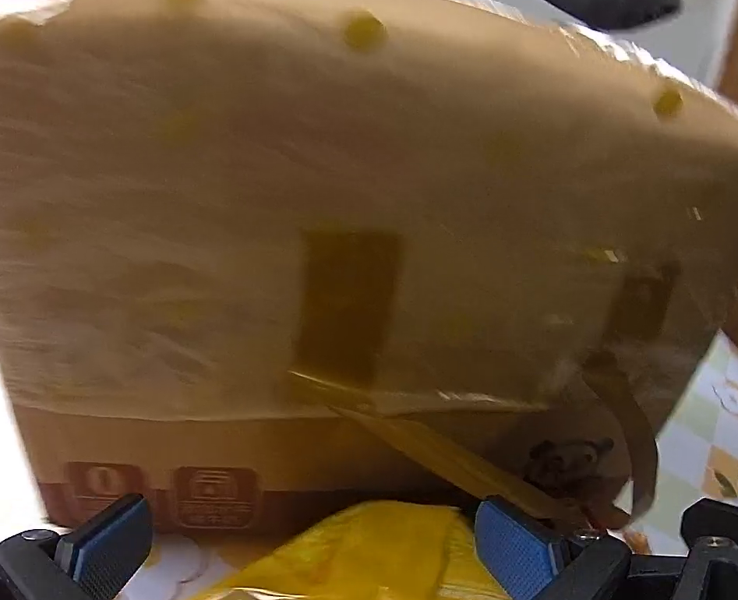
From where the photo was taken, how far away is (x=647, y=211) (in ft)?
0.555

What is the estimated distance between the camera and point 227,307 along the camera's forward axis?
164mm

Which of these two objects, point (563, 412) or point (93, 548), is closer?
point (93, 548)

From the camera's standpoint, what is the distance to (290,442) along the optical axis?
0.660ft

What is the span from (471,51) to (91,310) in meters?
0.126

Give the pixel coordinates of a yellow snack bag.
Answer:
(323, 595)

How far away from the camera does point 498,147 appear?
0.483ft

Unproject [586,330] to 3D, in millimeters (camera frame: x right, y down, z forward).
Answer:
(77, 9, 195)

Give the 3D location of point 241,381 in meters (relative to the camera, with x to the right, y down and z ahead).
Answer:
(-0.040, 0.026, 0.180)

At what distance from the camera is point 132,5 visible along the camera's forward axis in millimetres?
115

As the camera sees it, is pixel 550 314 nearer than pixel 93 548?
No

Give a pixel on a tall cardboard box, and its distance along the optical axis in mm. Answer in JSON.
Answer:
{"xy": [323, 213], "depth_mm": 153}

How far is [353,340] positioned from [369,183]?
52 millimetres

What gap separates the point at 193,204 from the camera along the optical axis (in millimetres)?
145

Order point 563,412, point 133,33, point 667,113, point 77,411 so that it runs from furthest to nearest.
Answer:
point 563,412 > point 77,411 > point 667,113 > point 133,33

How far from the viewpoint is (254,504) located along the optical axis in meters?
0.221

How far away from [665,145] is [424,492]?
0.164m

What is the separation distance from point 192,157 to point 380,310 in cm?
7.1

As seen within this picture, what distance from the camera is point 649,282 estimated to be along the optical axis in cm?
18.9
